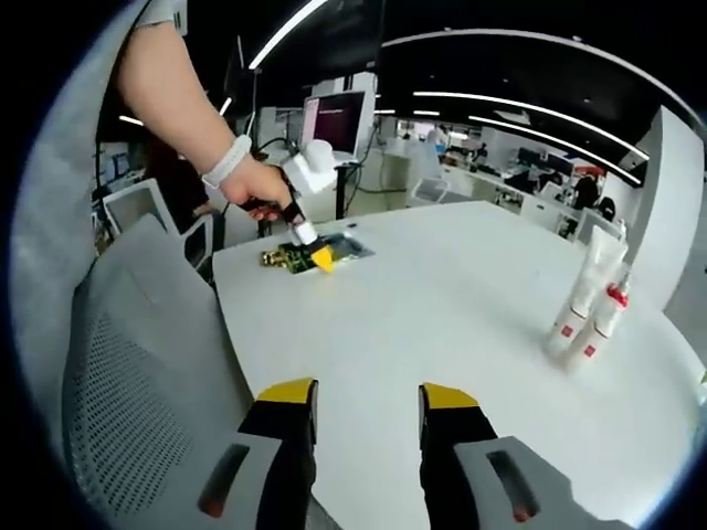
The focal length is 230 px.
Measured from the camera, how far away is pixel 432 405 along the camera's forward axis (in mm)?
86

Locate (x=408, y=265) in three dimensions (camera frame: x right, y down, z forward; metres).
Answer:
(0.072, -0.019, 0.411)

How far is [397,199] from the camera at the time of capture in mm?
3406

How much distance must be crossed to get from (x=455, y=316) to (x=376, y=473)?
23.0 centimetres

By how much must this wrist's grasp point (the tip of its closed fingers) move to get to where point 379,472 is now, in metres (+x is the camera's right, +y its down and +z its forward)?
(-0.002, 0.103, 0.011)

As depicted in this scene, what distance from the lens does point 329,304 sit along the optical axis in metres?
0.31

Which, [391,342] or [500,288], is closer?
[391,342]

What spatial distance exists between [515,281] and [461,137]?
5459 millimetres

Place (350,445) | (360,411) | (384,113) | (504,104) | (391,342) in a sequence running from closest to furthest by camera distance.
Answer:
(350,445) → (360,411) → (391,342) → (504,104) → (384,113)

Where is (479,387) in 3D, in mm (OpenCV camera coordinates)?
(122, 120, 212)

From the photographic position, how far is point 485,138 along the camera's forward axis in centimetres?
423.6

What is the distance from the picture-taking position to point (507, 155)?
4.03 m

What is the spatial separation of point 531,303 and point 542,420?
23.5cm

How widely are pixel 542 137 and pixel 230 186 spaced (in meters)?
5.82

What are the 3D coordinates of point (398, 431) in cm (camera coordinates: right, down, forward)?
(2.7, 13.7, 17.3)

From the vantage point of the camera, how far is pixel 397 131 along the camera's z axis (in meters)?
4.64

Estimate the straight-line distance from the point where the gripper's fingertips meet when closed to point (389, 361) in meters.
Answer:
0.12

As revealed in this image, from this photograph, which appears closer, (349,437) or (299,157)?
(349,437)

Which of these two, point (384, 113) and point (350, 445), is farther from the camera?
point (384, 113)

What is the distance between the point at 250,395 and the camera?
0.19 metres

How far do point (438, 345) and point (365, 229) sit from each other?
1.134ft

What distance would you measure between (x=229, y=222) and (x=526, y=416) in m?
1.81

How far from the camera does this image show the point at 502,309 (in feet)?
1.07

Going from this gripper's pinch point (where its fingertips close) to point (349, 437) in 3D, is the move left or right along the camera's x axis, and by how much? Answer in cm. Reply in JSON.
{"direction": "left", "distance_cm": 2.7}

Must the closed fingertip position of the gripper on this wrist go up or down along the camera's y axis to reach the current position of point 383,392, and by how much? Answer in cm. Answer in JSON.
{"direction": "down", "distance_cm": 5.8}

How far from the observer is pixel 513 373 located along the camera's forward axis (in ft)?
0.73

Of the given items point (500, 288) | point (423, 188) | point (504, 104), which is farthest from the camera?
point (504, 104)
